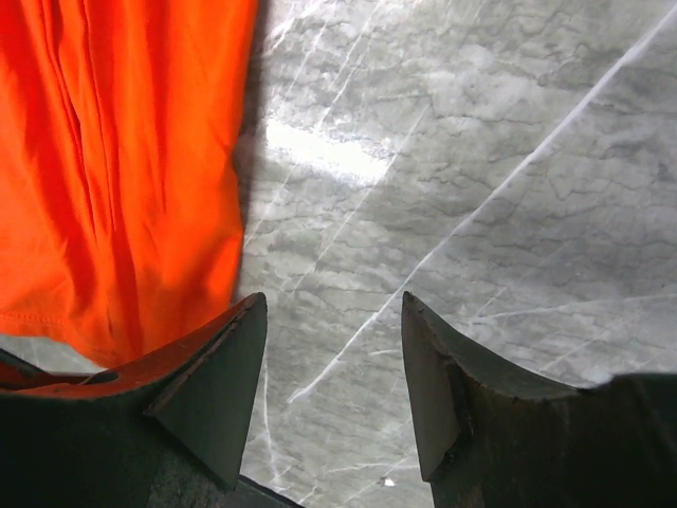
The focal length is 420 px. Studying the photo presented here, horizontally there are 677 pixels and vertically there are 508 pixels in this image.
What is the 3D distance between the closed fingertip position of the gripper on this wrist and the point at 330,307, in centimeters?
7.2

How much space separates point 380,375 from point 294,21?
0.18m

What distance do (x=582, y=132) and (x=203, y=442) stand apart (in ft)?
0.50

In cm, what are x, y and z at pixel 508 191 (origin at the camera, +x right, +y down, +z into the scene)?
(6.4, -2.4, 16.4)

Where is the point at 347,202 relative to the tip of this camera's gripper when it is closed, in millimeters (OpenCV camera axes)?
(6, -41, 41)

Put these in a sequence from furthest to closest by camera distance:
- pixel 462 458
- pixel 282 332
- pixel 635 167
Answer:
pixel 282 332
pixel 635 167
pixel 462 458

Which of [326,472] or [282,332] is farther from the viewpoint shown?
[326,472]

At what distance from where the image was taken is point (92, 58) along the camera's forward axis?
0.20 metres

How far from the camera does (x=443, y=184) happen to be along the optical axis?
17.2 cm

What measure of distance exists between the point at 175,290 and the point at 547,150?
0.667 ft

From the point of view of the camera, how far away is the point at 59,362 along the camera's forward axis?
0.35 meters

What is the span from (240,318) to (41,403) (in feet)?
0.24

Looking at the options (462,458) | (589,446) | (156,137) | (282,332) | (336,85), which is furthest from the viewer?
(282,332)

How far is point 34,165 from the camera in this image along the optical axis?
23.5 centimetres

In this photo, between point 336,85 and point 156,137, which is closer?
point 336,85

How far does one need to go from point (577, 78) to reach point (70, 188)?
0.26 m

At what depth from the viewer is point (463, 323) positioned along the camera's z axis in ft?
0.64

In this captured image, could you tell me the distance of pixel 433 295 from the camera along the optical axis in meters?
0.20

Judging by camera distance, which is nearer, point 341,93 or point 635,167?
point 635,167

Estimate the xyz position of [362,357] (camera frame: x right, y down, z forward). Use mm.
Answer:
(9, 57, 227)

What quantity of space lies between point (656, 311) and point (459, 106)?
0.11 metres

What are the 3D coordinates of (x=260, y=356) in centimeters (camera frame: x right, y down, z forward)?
(-2.9, 3.5, 14.1)

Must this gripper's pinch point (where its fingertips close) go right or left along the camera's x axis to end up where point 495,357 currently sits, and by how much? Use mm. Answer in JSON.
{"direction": "right", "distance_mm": 37}

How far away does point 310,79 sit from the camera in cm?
17.3

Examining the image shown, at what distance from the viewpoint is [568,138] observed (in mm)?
149

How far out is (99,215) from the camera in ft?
0.80

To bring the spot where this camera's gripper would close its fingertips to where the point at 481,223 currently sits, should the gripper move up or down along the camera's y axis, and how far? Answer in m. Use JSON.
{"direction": "up", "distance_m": 0.030}
